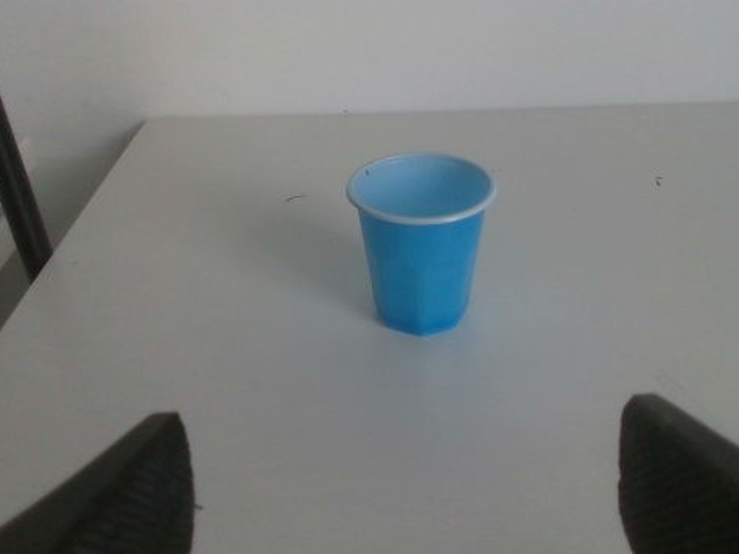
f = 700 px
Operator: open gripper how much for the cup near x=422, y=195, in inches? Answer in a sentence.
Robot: The width across the cup near x=422, y=195 works out to 2.4 in.
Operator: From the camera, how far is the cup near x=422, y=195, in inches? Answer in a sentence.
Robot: The distance from the camera to the cup near x=422, y=195 is 15.4 in.
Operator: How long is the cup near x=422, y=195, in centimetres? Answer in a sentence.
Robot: The estimate for the length of the cup near x=422, y=195 is 9.7 cm.
